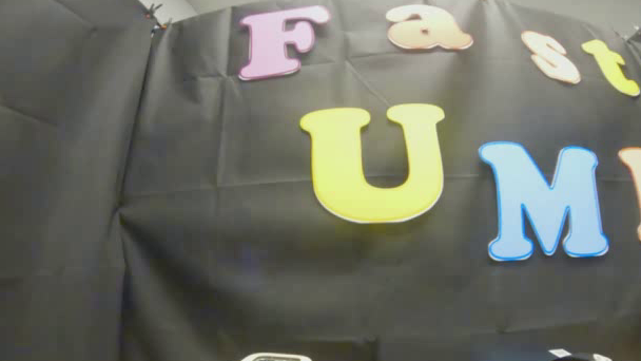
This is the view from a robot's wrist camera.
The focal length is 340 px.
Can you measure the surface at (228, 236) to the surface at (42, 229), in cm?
43.9
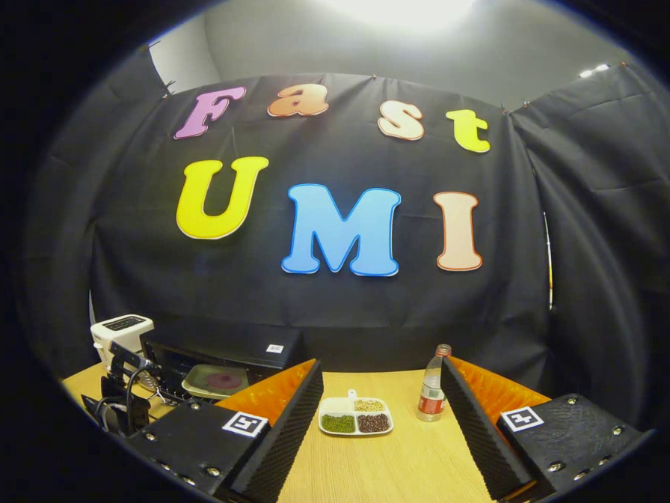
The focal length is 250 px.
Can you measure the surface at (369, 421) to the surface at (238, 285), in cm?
50.7
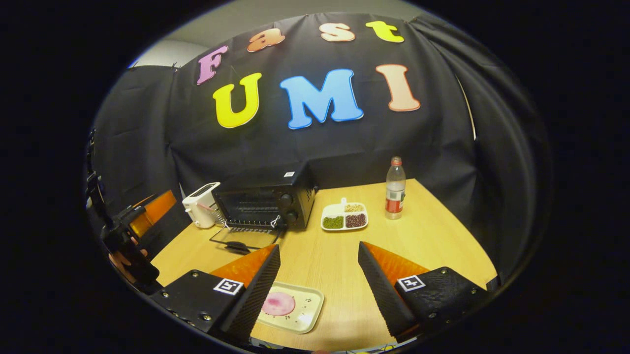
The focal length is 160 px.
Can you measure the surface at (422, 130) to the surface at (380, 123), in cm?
21.2
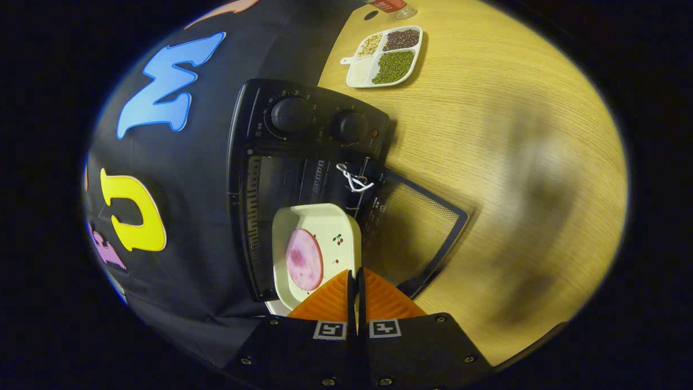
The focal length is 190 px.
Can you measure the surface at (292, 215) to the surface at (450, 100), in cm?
24.2
